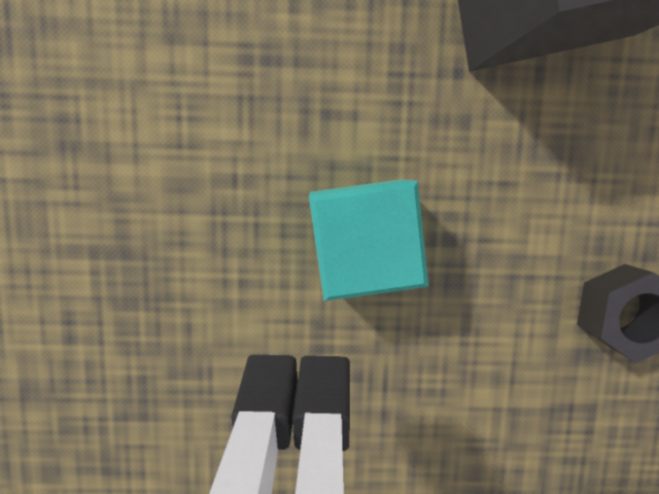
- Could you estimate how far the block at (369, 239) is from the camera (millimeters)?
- 118 mm
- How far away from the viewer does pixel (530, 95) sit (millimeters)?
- 142 mm
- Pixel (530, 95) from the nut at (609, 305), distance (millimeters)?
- 70 mm
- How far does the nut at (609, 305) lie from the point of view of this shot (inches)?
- 5.5 in
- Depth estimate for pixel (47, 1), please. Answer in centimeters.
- 13.3 cm
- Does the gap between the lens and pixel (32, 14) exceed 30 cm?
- no
